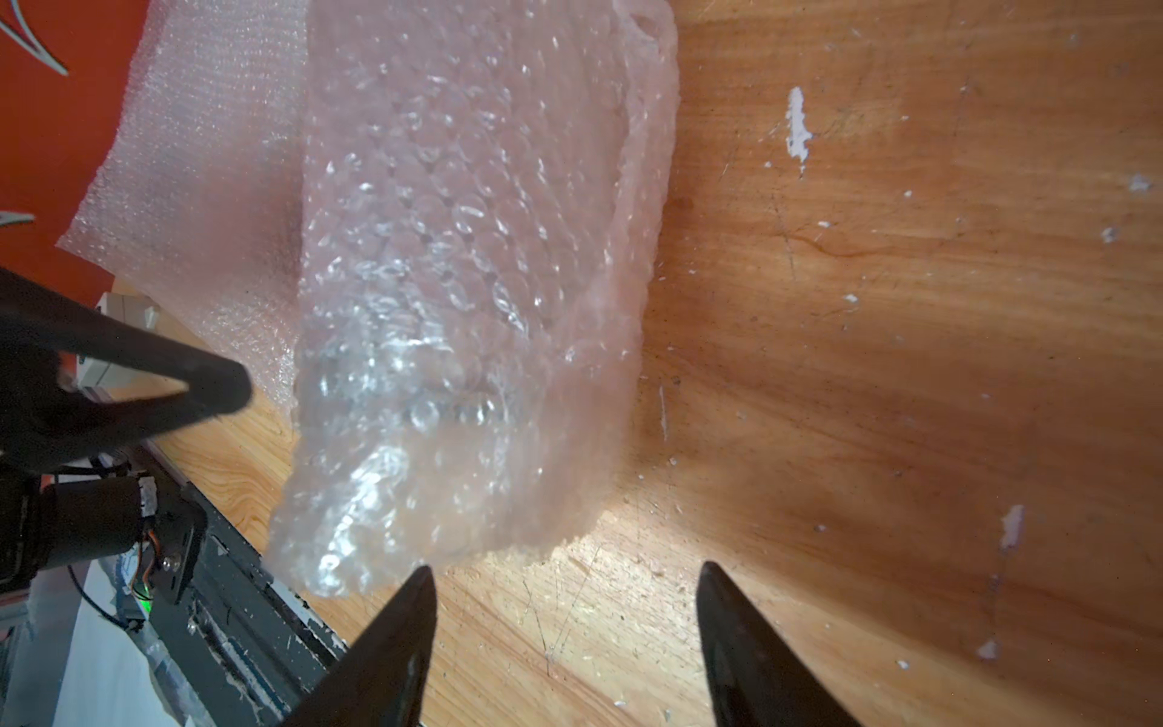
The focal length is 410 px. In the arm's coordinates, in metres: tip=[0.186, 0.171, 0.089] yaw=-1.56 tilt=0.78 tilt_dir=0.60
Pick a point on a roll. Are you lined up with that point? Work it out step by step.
Roll: at (466, 303)
Going straight down, the gripper lands at: (664, 522)
Offset right in the picture ~ -0.017 m
Offset up in the picture ~ 0.061 m
Picture right, in the arm's axes = (cos(yaw), sin(yaw)) = (cos(-1.56), sin(-1.56)) = (0.011, -1.000)
Picture up, in the arm's axes = (-sin(yaw), cos(yaw)) = (1.000, 0.011)
Move = offset right * picture right + offset up * picture up = -0.017 * (0.011, -1.000) + 0.061 * (1.000, 0.011) = (0.061, 0.018) m
Goal = tip + move = (0.186, 0.171) + (0.061, 0.018) = (0.247, 0.189) m
Length of the move = sqrt(0.061**2 + 0.018**2) = 0.064 m
Lined up (within 0.02 m)? 0.064 >= 0.02, so no
